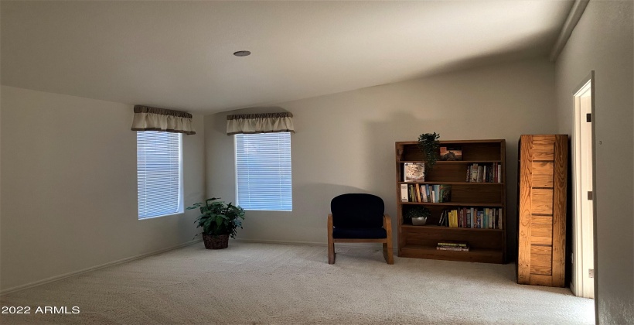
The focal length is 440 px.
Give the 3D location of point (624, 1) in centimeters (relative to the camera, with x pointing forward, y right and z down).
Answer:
(225, 159, -83)

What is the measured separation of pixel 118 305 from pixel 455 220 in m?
3.84

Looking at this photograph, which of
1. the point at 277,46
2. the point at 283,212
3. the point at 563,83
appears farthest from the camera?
the point at 283,212

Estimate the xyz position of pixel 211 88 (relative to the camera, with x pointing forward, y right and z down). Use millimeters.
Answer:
(5207, -1261, -882)

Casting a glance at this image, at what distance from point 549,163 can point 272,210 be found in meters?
3.91

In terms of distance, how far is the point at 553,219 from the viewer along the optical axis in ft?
13.6

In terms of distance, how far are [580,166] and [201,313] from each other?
3535 mm

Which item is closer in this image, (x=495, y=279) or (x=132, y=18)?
(x=132, y=18)

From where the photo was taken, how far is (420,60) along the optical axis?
192 inches

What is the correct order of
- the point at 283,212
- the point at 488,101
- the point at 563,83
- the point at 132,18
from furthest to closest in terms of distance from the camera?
1. the point at 283,212
2. the point at 488,101
3. the point at 563,83
4. the point at 132,18

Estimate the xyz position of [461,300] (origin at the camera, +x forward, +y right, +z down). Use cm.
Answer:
(380, 126, 120)

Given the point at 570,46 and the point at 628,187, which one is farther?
the point at 570,46

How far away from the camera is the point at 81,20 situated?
2.91 metres

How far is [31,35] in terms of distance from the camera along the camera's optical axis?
10.1ft

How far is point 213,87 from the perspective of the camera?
204 inches

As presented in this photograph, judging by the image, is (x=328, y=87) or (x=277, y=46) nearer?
(x=277, y=46)

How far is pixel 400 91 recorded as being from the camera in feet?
19.4

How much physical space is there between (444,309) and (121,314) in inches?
104

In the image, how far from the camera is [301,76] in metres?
5.08

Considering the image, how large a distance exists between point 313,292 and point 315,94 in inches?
122

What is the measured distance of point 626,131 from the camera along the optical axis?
89.7 inches

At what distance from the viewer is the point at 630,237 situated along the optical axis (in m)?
2.25

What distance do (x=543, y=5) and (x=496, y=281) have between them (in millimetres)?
2610
